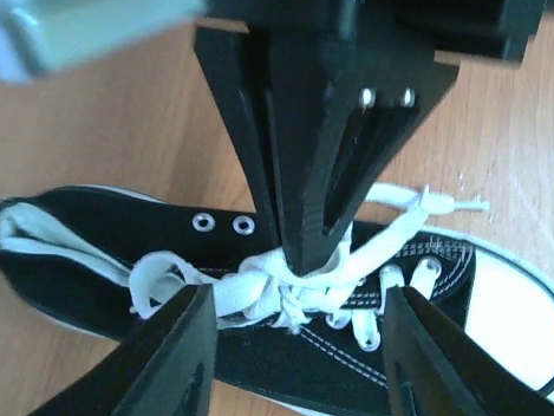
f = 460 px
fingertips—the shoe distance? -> Around 124 millimetres.
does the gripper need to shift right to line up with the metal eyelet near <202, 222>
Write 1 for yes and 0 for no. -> 0
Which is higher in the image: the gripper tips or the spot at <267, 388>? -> The gripper tips.
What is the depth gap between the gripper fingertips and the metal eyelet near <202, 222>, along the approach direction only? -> Around 97 millimetres.
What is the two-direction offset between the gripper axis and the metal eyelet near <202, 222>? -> Left: 43 millimetres; down: 43 millimetres.
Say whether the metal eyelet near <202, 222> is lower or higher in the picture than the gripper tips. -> Higher.
